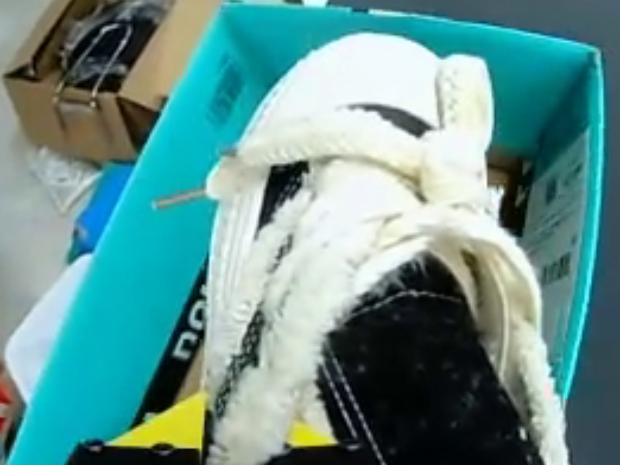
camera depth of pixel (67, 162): 1.379 m
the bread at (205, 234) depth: no bread in this image
